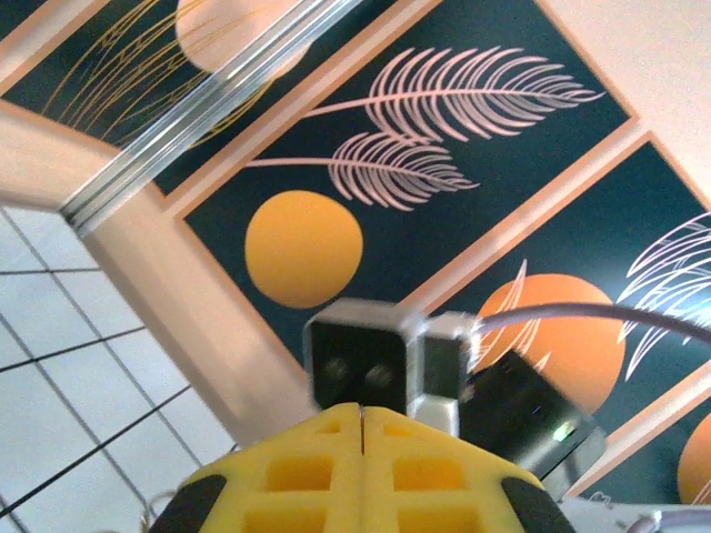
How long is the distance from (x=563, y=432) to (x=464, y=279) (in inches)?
17.75

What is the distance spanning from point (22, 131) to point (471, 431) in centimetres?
54.8

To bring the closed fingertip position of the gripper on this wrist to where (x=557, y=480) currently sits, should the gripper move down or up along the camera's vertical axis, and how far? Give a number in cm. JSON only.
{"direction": "down", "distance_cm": 7.7}

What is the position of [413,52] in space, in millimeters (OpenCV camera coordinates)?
(90, -321, 649)

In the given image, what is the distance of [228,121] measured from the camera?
2.189 feet

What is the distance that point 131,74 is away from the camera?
0.520m

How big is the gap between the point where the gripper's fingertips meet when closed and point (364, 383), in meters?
0.073

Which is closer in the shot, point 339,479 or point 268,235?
point 339,479

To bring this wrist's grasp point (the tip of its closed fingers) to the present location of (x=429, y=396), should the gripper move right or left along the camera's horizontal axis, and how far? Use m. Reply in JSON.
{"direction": "right", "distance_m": 0.027}

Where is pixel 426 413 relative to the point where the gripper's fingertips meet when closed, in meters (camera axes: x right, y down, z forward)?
(0.026, 0.020, 0.072)

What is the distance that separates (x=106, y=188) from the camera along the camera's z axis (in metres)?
0.652

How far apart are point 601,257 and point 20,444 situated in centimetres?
71.1

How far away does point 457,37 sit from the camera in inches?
25.37

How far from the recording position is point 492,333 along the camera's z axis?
0.656m

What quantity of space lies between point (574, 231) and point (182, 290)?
598mm

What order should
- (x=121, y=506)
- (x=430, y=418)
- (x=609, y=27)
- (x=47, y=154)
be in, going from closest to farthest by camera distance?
(x=430, y=418), (x=121, y=506), (x=47, y=154), (x=609, y=27)

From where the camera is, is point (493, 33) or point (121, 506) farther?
point (493, 33)

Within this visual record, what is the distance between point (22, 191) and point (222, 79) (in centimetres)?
30.4

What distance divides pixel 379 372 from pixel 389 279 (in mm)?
502

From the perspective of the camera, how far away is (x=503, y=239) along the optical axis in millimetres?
651

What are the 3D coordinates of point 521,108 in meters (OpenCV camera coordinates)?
(0.247, -0.236, 0.642)

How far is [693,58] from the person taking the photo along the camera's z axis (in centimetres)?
62.6

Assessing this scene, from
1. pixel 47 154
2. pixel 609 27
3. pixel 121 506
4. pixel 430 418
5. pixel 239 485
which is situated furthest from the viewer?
pixel 609 27

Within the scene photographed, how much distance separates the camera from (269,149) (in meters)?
0.666

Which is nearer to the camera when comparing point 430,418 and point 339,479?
point 339,479

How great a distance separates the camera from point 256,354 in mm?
676

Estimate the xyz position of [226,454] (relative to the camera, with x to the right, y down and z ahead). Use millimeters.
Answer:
(-161, 235, 553)
